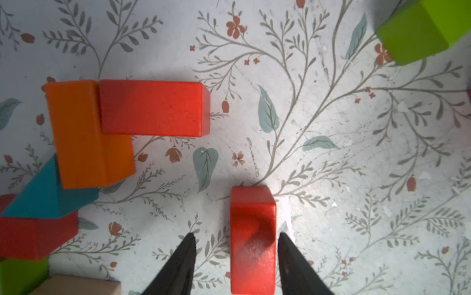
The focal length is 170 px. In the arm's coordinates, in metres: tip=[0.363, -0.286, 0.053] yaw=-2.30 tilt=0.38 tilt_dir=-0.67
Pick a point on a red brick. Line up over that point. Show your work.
Red brick: at (252, 230)
Where the gripper would land: (235, 235)
Error right in the picture ≈ 0.009 m
Error up in the picture ≈ 0.003 m
Picture right, in the arm's axes = (cos(yaw), sin(yaw)) = (cos(-2.30), sin(-2.30)) = (-0.666, -0.746)
Picture up, in the arm's axes = (-sin(yaw), cos(yaw)) = (0.746, -0.666)
Move = error right * picture right + error up * picture up = 0.009 * (-0.666, -0.746) + 0.003 * (0.746, -0.666) = (-0.004, -0.009) m
Target = tip + move = (0.363, -0.286) + (-0.004, -0.009) = (0.359, -0.295) m
Distance to move = sqrt((-0.004)^2 + (-0.009)^2) = 0.010 m
Lined up before the move (within 0.02 m)? 0.010 < 0.02, so yes
